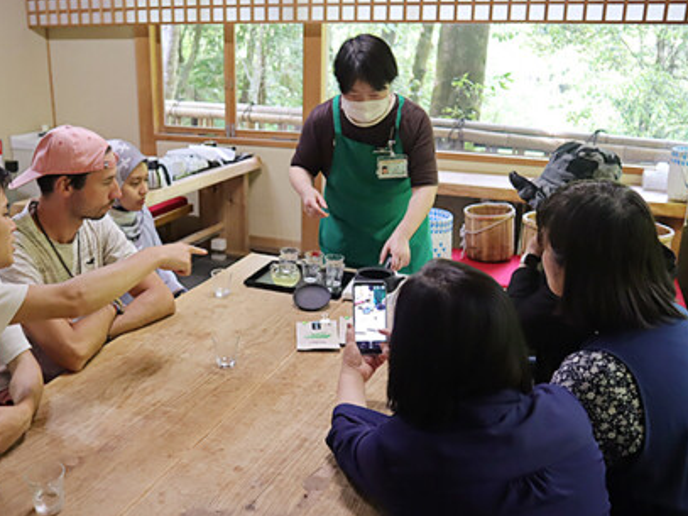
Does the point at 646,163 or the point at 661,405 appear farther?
the point at 646,163

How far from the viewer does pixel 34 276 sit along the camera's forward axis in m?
1.90

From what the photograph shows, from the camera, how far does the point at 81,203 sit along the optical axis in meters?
1.97

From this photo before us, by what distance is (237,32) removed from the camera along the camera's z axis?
193 inches

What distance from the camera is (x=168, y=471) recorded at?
1.29m

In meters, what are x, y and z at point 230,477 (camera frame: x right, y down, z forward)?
(-0.21, 0.41, 1.29)

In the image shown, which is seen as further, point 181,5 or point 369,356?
point 181,5

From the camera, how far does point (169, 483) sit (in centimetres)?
126

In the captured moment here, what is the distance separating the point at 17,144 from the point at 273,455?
14.2 feet

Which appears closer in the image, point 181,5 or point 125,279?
point 125,279

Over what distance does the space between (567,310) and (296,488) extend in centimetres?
62

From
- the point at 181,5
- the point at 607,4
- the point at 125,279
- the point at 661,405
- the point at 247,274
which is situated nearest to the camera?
the point at 661,405

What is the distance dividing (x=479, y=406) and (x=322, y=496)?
0.38 meters

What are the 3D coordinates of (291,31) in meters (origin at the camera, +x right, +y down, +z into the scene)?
(-0.36, -1.52, 4.79)

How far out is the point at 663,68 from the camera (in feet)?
13.7

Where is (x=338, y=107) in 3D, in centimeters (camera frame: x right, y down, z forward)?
(-2, -56, 268)

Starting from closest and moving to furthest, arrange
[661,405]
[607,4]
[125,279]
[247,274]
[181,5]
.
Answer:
1. [661,405]
2. [125,279]
3. [247,274]
4. [607,4]
5. [181,5]

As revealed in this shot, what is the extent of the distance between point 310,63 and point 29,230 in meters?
3.06

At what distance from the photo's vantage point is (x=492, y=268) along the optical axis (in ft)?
11.0

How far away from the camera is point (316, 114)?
273cm

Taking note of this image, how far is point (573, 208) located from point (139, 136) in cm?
438

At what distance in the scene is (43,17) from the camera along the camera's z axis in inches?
202

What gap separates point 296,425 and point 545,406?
57 centimetres
